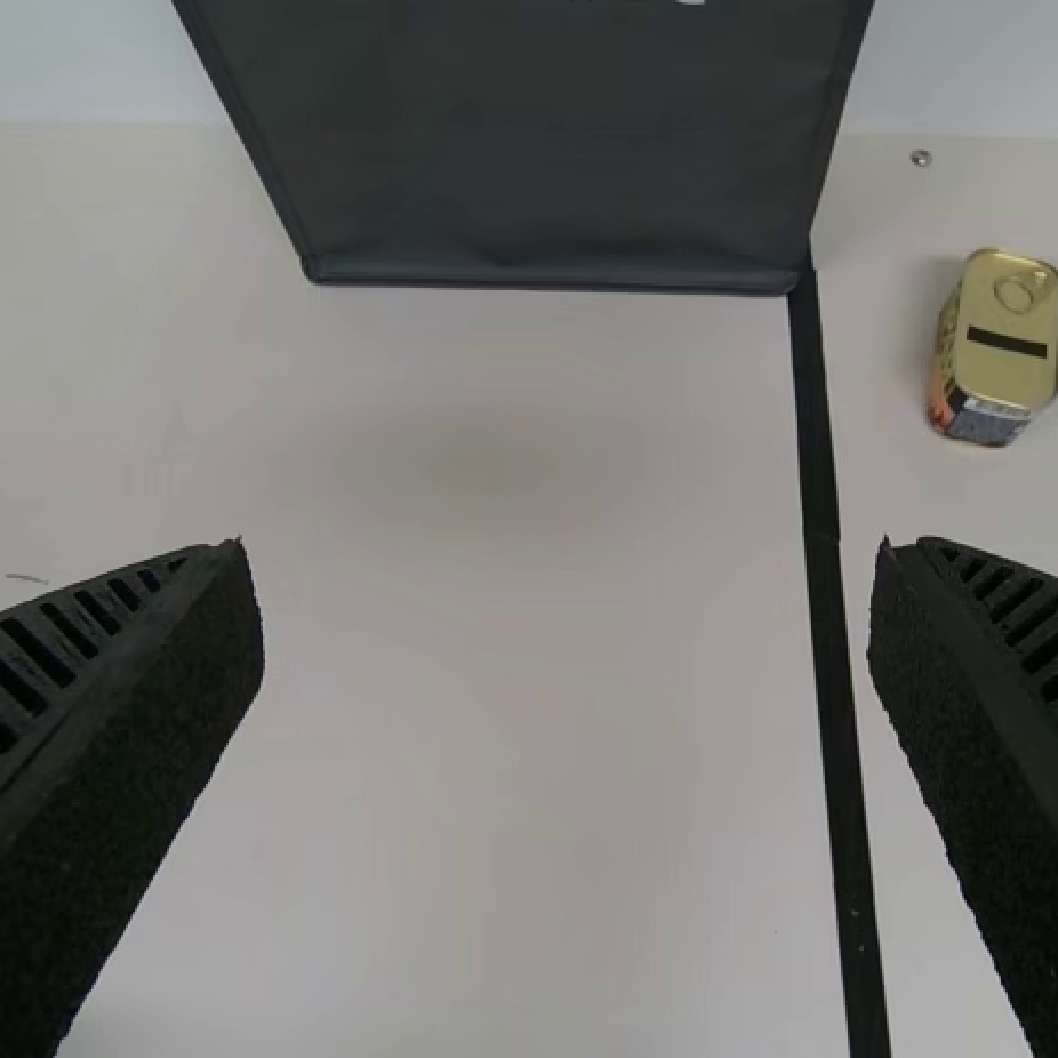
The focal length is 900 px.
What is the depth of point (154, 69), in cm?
55.2
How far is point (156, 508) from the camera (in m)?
0.473
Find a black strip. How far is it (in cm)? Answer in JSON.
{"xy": [864, 999], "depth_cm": 38.4}
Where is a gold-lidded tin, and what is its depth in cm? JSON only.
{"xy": [997, 359], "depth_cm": 46.5}
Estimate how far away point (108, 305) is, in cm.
52.7
